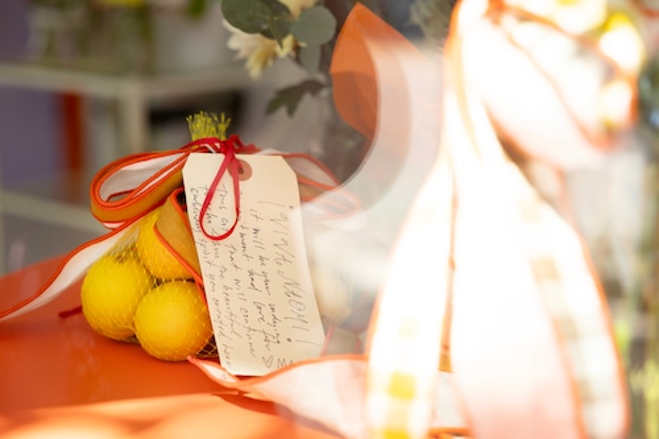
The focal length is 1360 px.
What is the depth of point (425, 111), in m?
0.839
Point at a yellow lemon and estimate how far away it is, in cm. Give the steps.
Pixel: (114, 294)
Opposite edges: (104, 335), (124, 255)
Apparent size = √((124 - 104)² + (335 - 255)²) = 82 px
Actual size ≈ 6.1 cm
Distance = focal length · actual size / apparent size = 1360 · 6.1 / 82 = 101.2 cm
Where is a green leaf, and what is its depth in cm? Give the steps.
Pixel: (293, 96)
Opposite edges: (266, 110), (320, 82)
Apparent size = √((320 - 266)² + (110 - 82)²) = 61 px
Actual size ≈ 5.6 cm
Distance = focal length · actual size / apparent size = 1360 · 5.6 / 61 = 124.9 cm
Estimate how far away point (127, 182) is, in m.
1.029
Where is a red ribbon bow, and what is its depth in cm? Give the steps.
Pixel: (235, 177)
Opposite edges: (215, 240), (232, 135)
Apparent size = √((232 - 215)² + (240 - 135)²) = 106 px
Actual size ≈ 7.7 cm
Distance = focal length · actual size / apparent size = 1360 · 7.7 / 106 = 98.8 cm
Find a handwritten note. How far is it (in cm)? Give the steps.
Pixel: (255, 264)
Opposite edges: (223, 156), (276, 367)
Apparent size = √((276 - 223)² + (367 - 156)²) = 218 px
Actual size ≈ 15.3 cm
Distance = focal length · actual size / apparent size = 1360 · 15.3 / 218 = 95.4 cm
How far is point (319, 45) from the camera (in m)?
1.133
